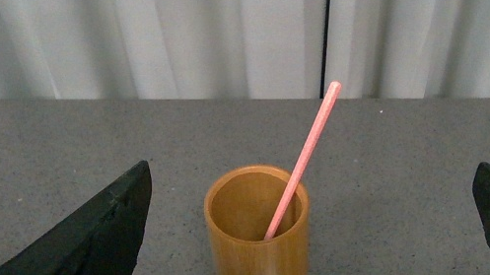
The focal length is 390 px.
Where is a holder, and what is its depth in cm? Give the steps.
Location: (256, 247)
Edges: (209, 240), (307, 240)
Span in pixels = 307 − 209 = 98 px
Actual span ≈ 7.3 cm
Depth = focal length × actual span / span in pixels = 390 × 7.3 / 98 = 29.1 cm
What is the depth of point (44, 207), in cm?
47.6
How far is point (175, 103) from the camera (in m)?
0.67
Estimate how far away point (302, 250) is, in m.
0.30
